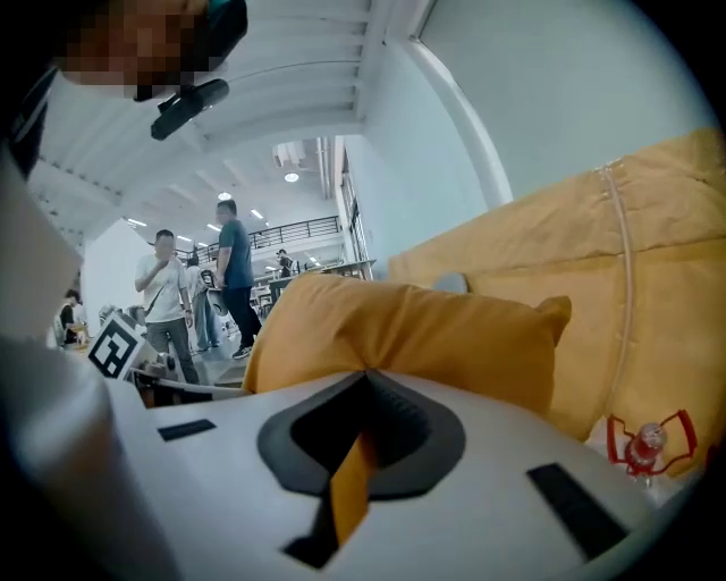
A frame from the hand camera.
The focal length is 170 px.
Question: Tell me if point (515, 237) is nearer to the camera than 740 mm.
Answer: Yes

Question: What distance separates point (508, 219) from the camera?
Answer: 454 mm

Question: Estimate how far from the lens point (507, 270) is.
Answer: 502 mm

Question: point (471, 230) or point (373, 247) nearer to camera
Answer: Point (471, 230)

